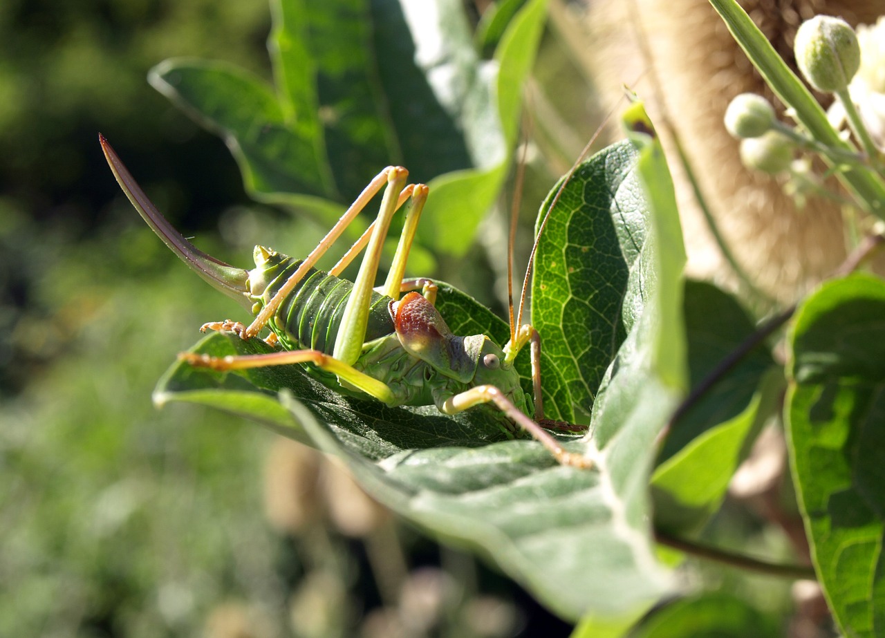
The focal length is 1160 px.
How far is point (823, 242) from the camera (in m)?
0.18
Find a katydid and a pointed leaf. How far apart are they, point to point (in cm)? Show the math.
Katydid: pixel (365, 319), depth ≈ 13.4 cm
Pointed leaf: pixel (714, 413), depth ≈ 13.2 cm
Difference in the image plane ≈ 4.1 cm
Depth difference = 13.4 - 13.2 = 0.2 cm
Straight-line distance = sqrt(difference in the image plane^2 + depth difference^2) = sqrt(4.1^2 + 0.2^2) = 4.1 cm
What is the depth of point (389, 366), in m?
0.14
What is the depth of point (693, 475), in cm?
10.5
